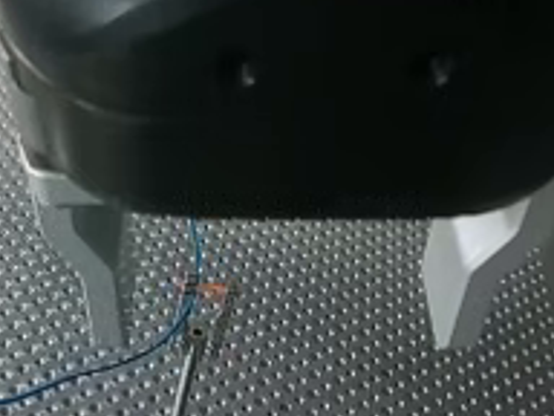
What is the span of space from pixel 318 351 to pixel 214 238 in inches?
5.97

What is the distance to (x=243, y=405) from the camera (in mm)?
652

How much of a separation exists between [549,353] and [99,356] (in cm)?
39.2

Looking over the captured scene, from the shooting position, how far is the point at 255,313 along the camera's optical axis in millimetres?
733

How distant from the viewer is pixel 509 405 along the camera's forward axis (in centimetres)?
71.5

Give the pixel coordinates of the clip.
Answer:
(203,293)

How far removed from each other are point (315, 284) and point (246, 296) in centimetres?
6.8

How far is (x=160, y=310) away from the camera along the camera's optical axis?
0.710m

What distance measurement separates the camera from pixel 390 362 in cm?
72.2

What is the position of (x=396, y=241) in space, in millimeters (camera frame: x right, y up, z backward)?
(114, -32, -850)

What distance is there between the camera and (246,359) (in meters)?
0.690

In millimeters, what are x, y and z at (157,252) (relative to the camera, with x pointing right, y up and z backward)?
(-105, -39, -763)

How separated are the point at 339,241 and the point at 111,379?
280mm

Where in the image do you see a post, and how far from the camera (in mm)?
(180, 397), 568 mm

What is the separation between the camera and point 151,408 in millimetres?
631

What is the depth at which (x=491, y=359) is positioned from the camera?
75.3 centimetres
